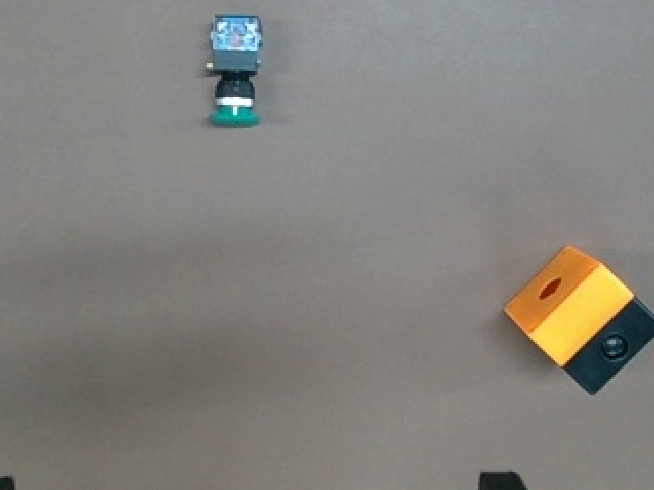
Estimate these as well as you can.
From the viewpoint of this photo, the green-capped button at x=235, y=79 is 56.8 cm away.
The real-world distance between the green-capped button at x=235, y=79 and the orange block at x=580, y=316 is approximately 29.5 cm.
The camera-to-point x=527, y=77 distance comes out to 58.9 cm.
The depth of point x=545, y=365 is 63.3 cm.
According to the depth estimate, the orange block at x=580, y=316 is 54.7 cm from the camera.
